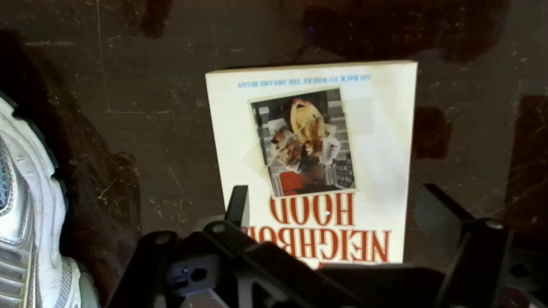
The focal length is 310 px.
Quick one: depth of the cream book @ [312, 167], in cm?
17.6
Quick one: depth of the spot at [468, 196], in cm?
18.0
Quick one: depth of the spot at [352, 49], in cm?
16.5
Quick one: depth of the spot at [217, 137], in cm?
18.3
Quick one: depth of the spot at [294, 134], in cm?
17.2
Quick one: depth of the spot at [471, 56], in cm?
15.5
